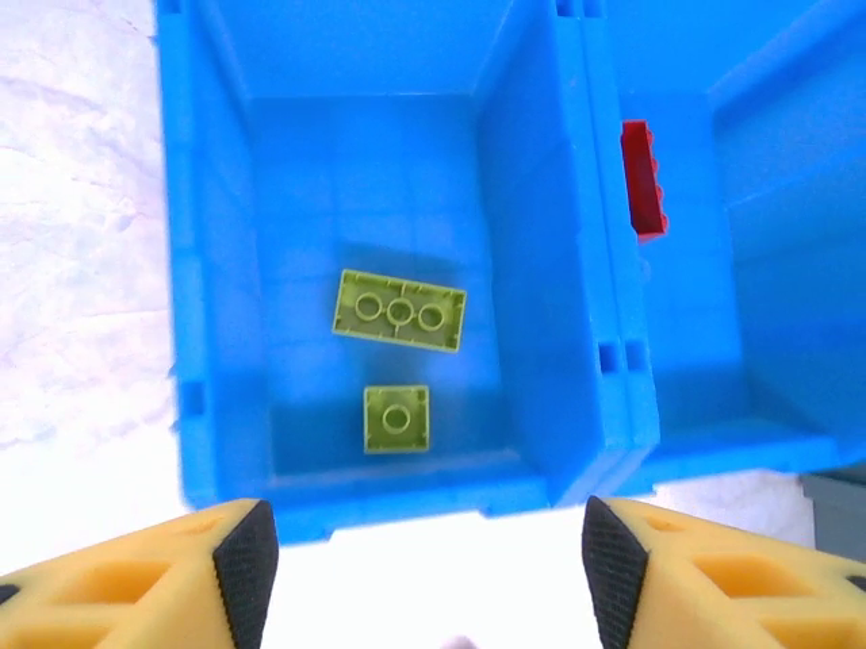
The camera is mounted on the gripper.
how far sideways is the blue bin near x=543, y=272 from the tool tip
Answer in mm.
Roughly 51 mm to the right.
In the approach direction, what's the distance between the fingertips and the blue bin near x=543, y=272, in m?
The blue bin near x=543, y=272: 0.150 m.
